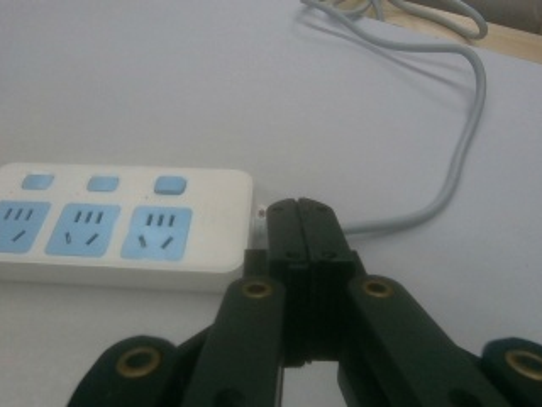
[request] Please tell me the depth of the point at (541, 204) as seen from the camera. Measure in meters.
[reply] ~0.255 meters.
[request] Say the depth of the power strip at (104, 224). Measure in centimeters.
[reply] ~20.5 centimeters.
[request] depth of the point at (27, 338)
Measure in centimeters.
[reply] ~19.7 centimeters.
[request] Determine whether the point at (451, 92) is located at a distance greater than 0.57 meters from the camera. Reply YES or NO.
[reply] NO.
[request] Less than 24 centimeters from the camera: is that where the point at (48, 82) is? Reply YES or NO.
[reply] NO.
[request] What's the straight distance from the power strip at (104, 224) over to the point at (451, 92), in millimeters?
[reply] ~299 millimeters.
